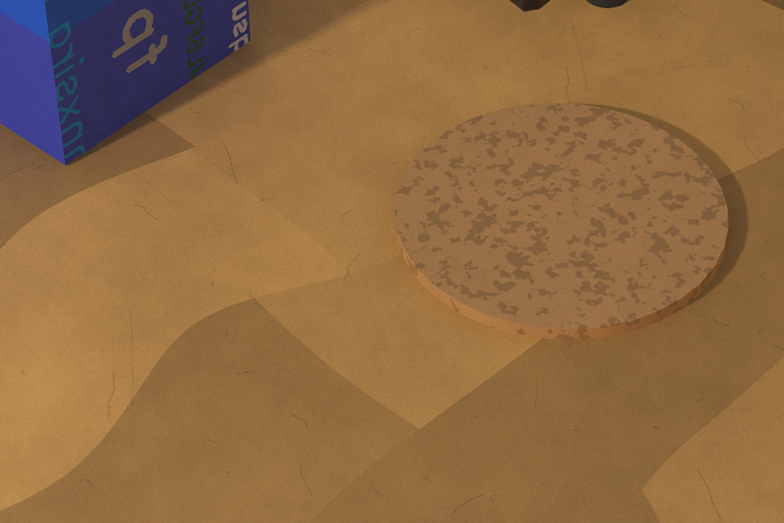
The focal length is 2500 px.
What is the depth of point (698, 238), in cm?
66.5
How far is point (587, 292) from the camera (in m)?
0.650
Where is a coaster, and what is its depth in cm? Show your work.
Location: (561, 221)
Edge pixels: (394, 221), (728, 221)
Size in the image = 728 − 394 = 334 px
True size ≈ 8.9 cm
Depth = focal length × true size ÷ size in the image = 2500 × 8.9 ÷ 334 = 66.6 cm
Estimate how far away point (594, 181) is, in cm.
68.2
